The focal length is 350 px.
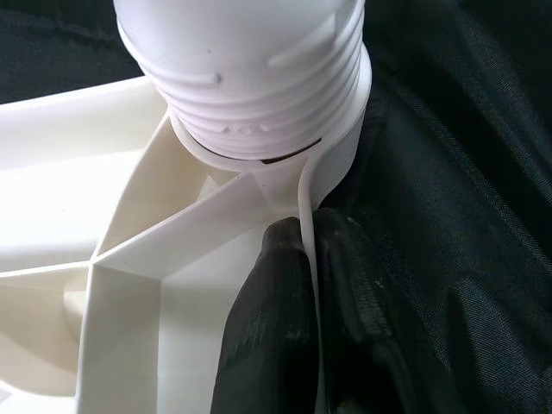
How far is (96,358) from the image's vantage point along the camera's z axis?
9.9 cm

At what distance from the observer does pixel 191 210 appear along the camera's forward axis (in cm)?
9.8

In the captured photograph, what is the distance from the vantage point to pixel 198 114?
0.072m

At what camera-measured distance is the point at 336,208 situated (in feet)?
0.375

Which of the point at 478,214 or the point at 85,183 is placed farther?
the point at 85,183

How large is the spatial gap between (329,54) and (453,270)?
7.3 cm

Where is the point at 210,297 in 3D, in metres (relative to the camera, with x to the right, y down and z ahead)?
(-0.023, 0.032, 0.120)

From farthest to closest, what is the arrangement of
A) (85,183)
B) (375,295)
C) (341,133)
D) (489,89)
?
1. (85,183)
2. (489,89)
3. (341,133)
4. (375,295)

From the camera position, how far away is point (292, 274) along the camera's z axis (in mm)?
65

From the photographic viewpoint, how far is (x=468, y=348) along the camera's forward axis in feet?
0.315

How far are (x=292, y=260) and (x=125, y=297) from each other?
0.234 feet

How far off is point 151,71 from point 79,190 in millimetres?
110

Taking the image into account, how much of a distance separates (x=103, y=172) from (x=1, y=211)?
0.055 m

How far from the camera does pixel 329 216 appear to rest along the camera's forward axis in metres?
0.083

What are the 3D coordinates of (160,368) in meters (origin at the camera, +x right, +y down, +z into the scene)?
(-0.040, 0.056, 0.119)

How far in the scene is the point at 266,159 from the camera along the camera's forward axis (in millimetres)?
87

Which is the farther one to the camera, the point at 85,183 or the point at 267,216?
the point at 85,183

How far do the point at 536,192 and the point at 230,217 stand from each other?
0.094 metres

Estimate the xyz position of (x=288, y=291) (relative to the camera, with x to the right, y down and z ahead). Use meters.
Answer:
(0.002, 0.015, 0.062)

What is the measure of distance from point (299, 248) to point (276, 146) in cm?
2.5

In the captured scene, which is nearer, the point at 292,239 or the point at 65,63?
the point at 292,239

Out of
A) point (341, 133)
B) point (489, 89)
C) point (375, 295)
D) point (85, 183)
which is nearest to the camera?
point (375, 295)

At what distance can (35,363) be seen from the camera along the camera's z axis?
0.369 ft
